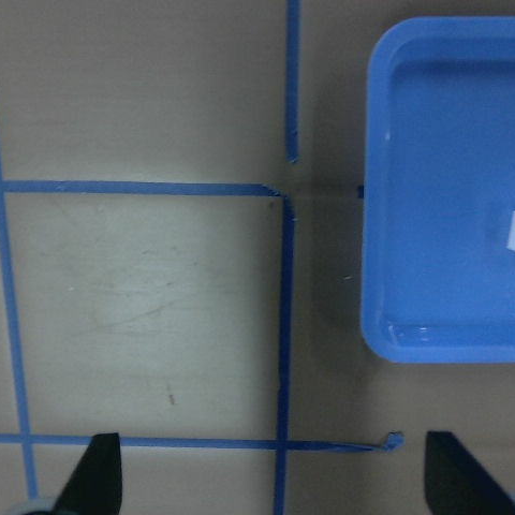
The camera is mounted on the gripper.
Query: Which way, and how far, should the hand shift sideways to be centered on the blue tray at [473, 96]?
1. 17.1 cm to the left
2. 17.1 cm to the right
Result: 2. 17.1 cm to the right
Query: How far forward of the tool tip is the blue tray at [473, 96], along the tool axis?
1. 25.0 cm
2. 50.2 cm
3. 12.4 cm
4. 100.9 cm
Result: 1. 25.0 cm
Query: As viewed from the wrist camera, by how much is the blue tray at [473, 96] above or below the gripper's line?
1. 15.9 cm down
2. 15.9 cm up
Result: 2. 15.9 cm up
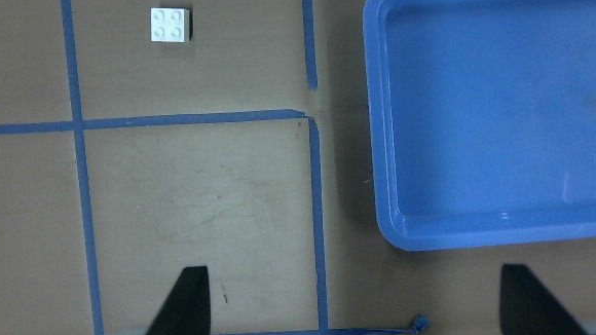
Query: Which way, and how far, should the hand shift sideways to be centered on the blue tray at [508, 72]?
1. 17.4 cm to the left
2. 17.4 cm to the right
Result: 2. 17.4 cm to the right
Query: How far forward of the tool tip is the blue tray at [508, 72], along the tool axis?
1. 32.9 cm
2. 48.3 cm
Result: 1. 32.9 cm
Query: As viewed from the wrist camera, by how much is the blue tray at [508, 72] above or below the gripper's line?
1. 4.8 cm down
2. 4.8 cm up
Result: 2. 4.8 cm up
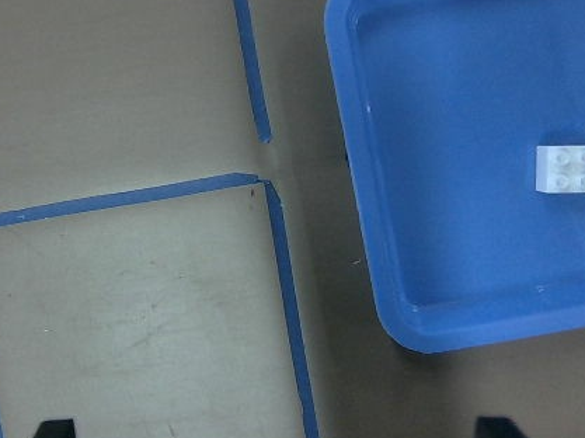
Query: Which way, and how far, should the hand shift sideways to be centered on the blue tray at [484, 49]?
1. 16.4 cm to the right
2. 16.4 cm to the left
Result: 1. 16.4 cm to the right
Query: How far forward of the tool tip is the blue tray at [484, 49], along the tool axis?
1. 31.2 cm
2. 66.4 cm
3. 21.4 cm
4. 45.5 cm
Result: 1. 31.2 cm
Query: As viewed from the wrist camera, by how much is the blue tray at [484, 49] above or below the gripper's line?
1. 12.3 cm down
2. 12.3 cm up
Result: 2. 12.3 cm up
